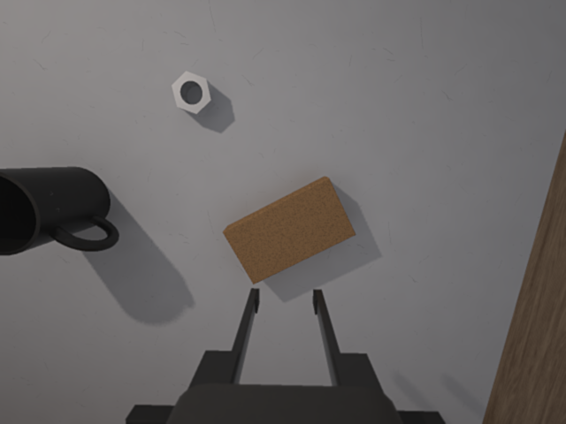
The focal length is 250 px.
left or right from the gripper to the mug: left
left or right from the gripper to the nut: left
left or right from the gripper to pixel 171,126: left
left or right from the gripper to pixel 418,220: right
